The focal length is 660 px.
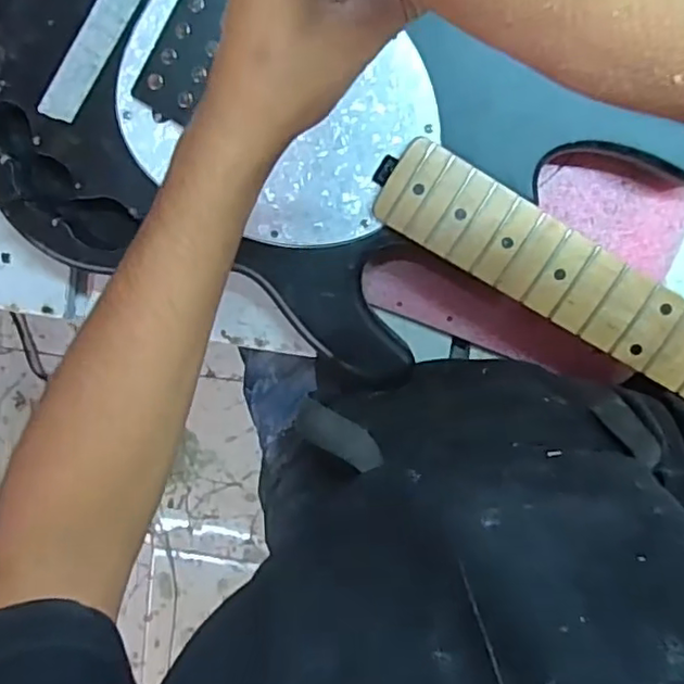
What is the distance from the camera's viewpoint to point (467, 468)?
0.36 metres

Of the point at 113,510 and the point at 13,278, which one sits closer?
the point at 113,510

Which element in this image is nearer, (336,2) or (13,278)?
(336,2)

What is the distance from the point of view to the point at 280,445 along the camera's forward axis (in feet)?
1.70

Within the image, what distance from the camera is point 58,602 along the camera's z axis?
0.28 meters

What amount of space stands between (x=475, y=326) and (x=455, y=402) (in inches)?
3.73

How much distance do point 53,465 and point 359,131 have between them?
0.28 m

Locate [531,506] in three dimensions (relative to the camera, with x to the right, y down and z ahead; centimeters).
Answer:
(8.5, 7.4, 32.0)

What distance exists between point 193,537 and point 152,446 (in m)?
1.21

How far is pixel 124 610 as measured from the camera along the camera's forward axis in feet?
4.75

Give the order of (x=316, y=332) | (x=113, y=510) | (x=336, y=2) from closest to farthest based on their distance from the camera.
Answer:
(x=336, y=2), (x=113, y=510), (x=316, y=332)

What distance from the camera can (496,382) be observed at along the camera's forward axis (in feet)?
1.44

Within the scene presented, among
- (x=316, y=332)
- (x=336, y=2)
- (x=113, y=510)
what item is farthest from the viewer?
(x=316, y=332)

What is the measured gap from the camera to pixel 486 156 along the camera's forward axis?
441mm

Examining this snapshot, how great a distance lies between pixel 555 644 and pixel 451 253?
261mm

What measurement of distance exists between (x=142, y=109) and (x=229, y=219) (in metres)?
0.18

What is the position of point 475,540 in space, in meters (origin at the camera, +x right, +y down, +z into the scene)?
(0.056, 0.084, 0.299)

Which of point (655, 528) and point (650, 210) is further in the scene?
point (650, 210)

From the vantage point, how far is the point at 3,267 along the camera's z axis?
50.7 centimetres

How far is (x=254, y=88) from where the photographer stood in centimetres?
27.5

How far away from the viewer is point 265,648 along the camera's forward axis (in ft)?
1.03

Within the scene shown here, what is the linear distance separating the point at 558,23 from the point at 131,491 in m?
0.27

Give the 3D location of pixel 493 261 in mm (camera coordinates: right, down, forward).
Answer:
(100, -56, 448)
